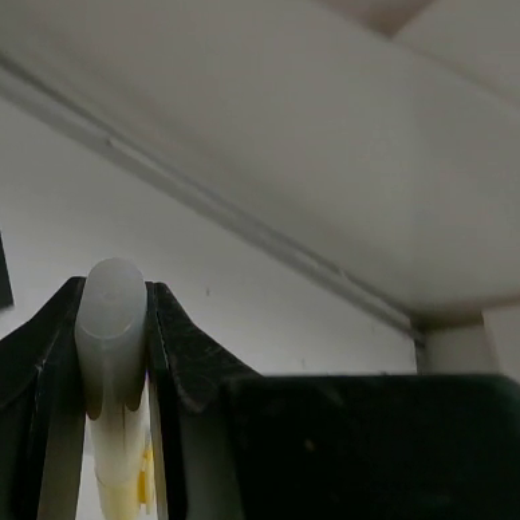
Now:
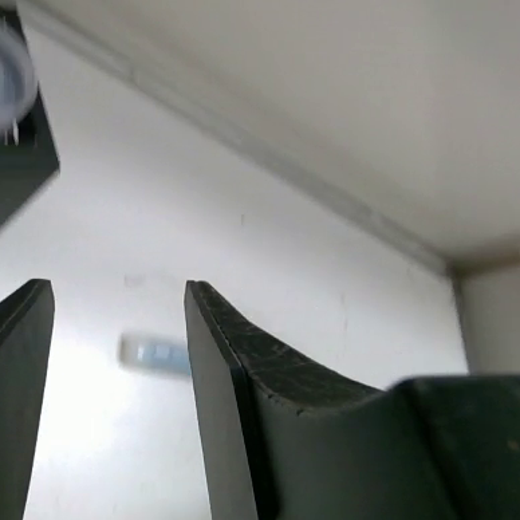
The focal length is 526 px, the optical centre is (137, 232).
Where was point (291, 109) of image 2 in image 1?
[264, 179]
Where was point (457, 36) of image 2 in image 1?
[423, 135]
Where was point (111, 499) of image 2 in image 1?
out of view
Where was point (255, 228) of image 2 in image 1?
[220, 297]
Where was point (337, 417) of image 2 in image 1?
on the gripper
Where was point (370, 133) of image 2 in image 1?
[339, 206]
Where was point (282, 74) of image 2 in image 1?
[255, 150]
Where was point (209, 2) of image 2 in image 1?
[185, 85]
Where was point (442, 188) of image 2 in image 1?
[408, 256]
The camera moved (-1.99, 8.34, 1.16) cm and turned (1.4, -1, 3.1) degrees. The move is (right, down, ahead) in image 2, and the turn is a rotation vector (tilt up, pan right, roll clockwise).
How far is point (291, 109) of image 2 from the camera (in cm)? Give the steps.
Same point in image 1: (264, 179)
Lens distortion: small
Without the rotation = (264, 179) rotated by (-1.4, 1, -3.1) degrees = (271, 185)
Shift in y = 185 - 109 = 76 px
Pixels from centre = 185 - 232 = -47 px
Depth = (focal length * move down - pixels from centre * move ahead) / shift = (526 * 8.34 - (-47) * 1.16) / 76 = (4386.84 - (-54.52)) / 76 = 4441.36 / 76 = 58.4 cm
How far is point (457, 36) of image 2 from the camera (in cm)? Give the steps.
Same point in image 1: (423, 135)
Lens distortion: small
Without the rotation = (423, 135) rotated by (-1.4, 1, -3.1) degrees = (428, 132)
Shift in y = 132 - 36 = 96 px
Pixels from centre = 132 - 232 = -100 px
Depth = (focal length * move down - pixels from centre * move ahead) / shift = (526 * 8.34 - (-100) * 1.16) / 96 = (4386.84 - (-116)) / 96 = 4502.84 / 96 = 46.9 cm
